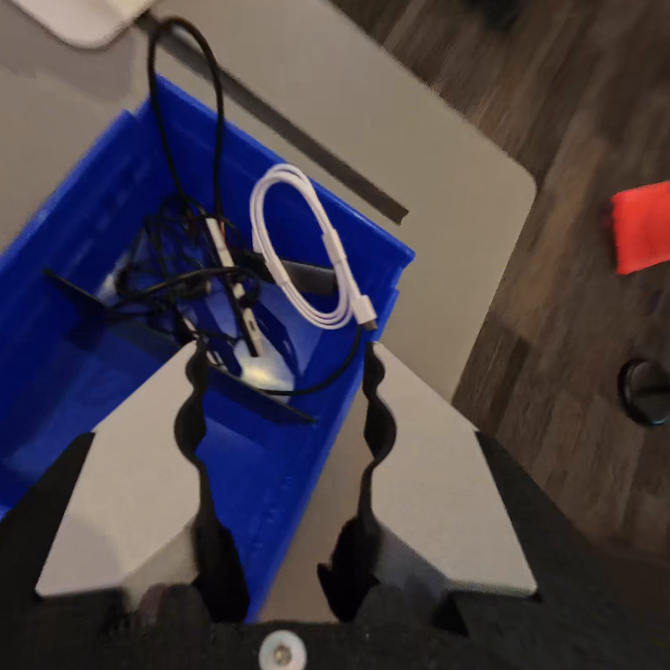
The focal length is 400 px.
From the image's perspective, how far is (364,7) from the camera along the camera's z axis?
149.0 centimetres

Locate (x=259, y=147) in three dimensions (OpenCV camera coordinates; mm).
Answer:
(-54, -125, 283)

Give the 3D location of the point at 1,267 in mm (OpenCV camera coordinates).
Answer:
(-179, -36, 198)

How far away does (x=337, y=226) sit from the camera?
12.33 inches

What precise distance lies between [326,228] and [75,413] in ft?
0.751

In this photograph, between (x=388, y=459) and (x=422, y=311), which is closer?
(x=388, y=459)

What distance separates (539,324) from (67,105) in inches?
56.93

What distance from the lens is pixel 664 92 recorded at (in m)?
2.085

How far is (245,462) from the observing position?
0.315 meters

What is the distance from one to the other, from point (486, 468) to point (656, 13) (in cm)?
293.7

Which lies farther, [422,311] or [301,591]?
[422,311]

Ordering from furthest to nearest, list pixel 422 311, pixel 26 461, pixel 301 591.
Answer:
pixel 422 311 > pixel 301 591 > pixel 26 461

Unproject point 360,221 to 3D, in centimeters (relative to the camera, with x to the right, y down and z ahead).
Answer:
(1.5, -7.9, 30.2)

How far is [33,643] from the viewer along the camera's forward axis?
0.045 meters

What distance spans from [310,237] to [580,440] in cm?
141.3

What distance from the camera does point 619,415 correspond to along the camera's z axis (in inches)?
58.66

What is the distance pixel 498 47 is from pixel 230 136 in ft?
5.988

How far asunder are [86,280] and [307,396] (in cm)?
18.9

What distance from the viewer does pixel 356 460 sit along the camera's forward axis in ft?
1.168

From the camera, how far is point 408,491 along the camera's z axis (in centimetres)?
7.6

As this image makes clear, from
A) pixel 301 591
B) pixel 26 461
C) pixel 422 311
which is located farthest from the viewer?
pixel 422 311

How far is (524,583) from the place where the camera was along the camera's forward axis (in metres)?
0.061
